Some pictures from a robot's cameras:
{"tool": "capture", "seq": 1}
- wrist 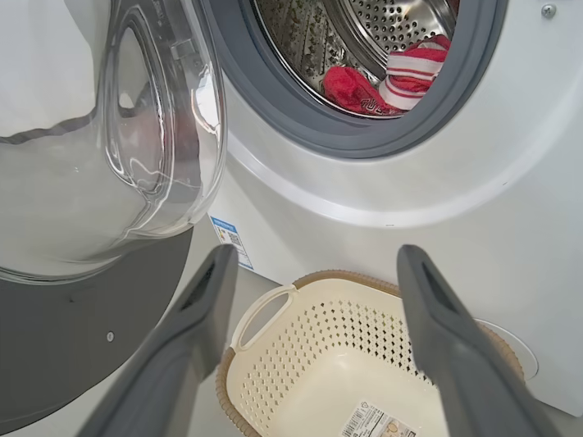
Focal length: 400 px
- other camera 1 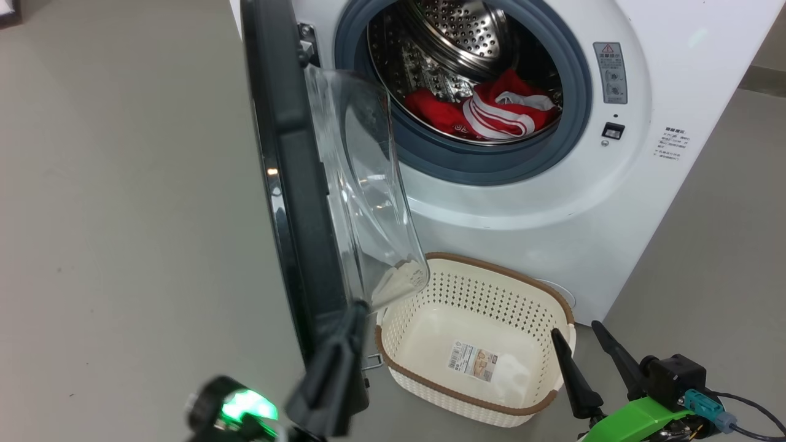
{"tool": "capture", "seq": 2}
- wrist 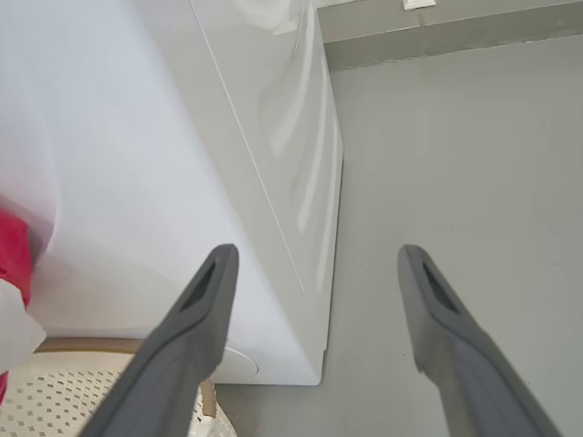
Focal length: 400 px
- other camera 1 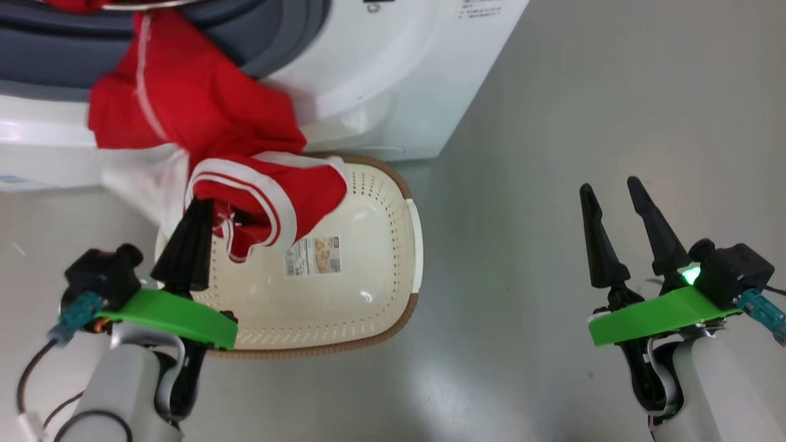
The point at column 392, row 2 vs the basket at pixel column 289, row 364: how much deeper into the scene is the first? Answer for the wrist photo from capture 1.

Something like 12.9 cm.

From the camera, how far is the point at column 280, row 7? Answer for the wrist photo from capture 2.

About 38.8 cm from the camera.

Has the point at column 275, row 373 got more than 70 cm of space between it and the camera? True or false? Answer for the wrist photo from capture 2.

False.

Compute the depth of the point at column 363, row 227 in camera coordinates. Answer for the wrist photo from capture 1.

Looks like 48.1 cm.

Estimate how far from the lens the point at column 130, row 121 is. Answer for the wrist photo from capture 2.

I'd say 21.2 cm.

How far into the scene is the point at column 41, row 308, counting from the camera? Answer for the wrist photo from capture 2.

The point at column 41, row 308 sits about 38.2 cm away.

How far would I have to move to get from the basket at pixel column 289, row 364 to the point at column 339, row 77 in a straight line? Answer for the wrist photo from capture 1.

About 39.5 cm, straight-line.

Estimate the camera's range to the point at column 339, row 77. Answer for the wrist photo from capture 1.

The depth is 50.3 cm.

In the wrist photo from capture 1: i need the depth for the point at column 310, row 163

50.7 cm from the camera.

